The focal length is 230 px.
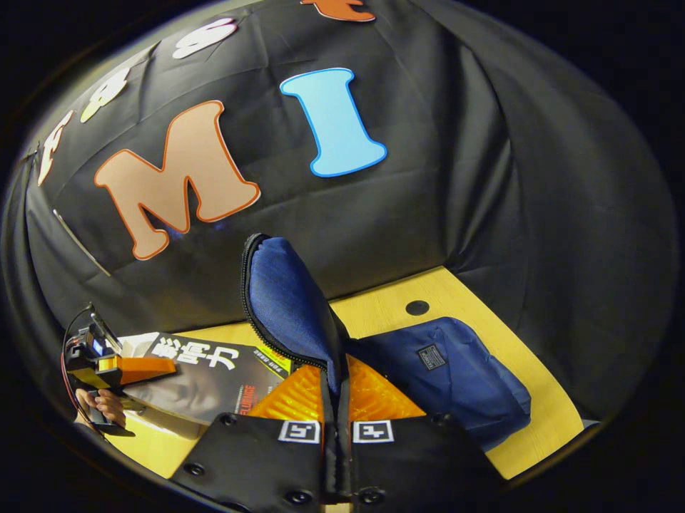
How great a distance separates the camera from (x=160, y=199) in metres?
0.379

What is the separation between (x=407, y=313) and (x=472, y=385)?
0.884 ft

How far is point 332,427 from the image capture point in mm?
66

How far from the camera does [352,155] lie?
17.15 inches

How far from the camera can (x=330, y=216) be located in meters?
0.480

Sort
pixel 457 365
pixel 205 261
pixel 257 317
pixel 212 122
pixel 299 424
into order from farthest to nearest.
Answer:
1. pixel 205 261
2. pixel 212 122
3. pixel 457 365
4. pixel 257 317
5. pixel 299 424

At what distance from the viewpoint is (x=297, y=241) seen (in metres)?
0.493

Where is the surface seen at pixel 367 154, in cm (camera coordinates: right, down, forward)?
(5.3, -24.7, 43.8)

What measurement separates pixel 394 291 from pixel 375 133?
0.438 meters

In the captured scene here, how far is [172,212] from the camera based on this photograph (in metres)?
0.402

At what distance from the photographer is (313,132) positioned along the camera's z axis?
1.335 ft

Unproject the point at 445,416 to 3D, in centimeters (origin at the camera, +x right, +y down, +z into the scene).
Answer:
(4.1, 7.0, 6.1)

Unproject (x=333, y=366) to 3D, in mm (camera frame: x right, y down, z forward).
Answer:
(-4, 64, 105)

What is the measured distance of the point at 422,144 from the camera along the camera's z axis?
1.445 feet

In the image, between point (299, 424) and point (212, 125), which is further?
point (212, 125)

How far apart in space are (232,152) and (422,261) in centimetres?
54.4

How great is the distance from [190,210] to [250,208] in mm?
147

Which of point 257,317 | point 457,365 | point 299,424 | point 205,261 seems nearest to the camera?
point 299,424

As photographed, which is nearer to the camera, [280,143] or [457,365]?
[457,365]

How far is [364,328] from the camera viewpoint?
47.6 centimetres

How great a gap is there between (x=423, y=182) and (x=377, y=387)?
1.626 feet

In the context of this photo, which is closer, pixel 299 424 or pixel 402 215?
pixel 299 424

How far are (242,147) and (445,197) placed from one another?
47.8cm
